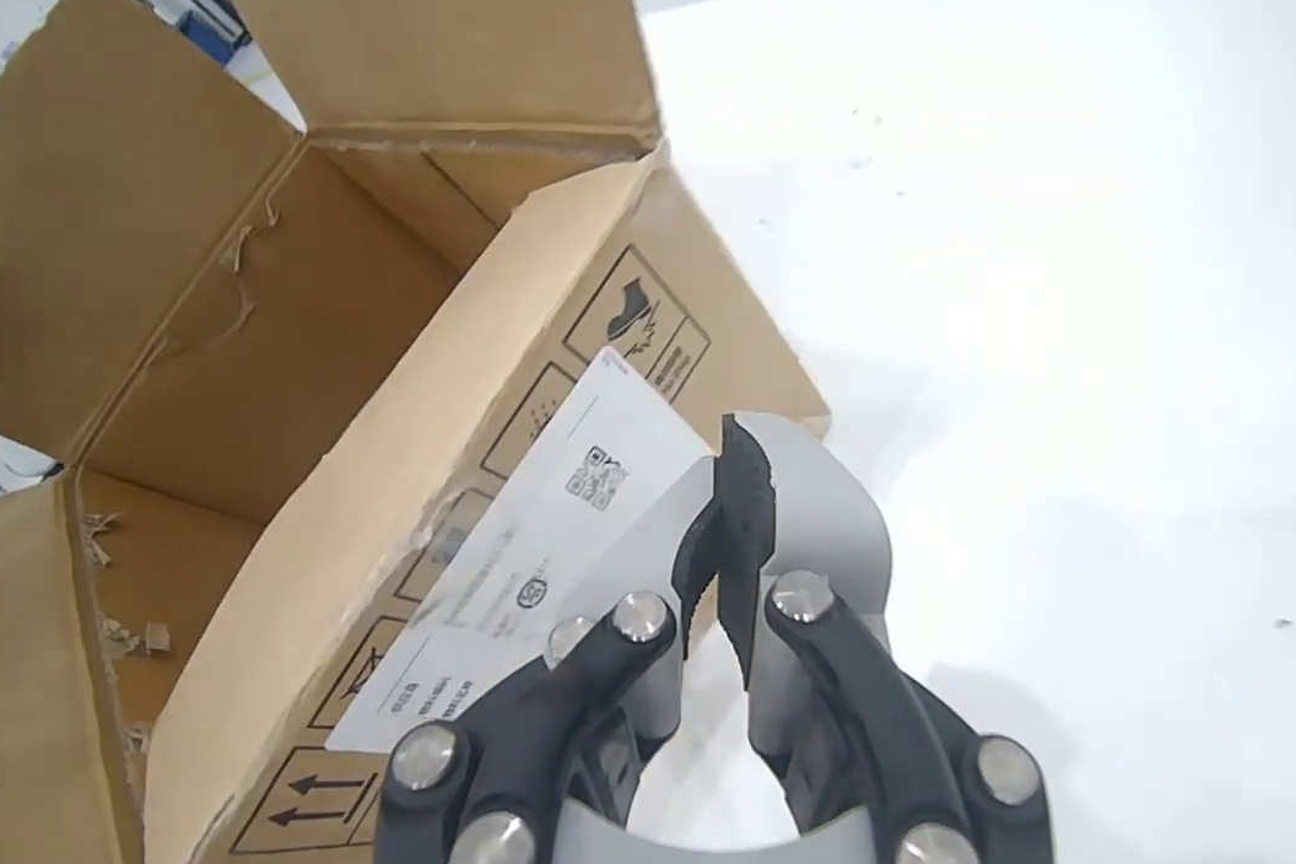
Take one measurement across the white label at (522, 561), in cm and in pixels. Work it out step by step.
Physical size ≈ 12.9 cm
Edges: (365, 751), (659, 396)
Apparent size = √((659 − 365)² + (751 − 396)²) = 461 px
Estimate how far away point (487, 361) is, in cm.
15.6
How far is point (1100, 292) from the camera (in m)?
0.246
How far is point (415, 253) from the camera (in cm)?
38.8
